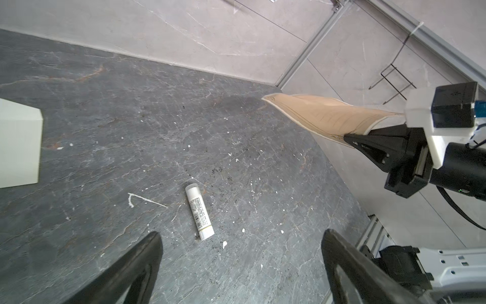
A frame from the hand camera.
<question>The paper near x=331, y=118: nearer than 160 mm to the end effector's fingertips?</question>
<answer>No</answer>
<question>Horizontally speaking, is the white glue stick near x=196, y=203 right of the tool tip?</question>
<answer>No</answer>
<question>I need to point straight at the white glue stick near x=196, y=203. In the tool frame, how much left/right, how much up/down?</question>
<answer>Left: 3.3 in; down: 5.9 in</answer>
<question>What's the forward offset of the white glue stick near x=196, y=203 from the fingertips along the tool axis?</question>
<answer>7.1 in</answer>
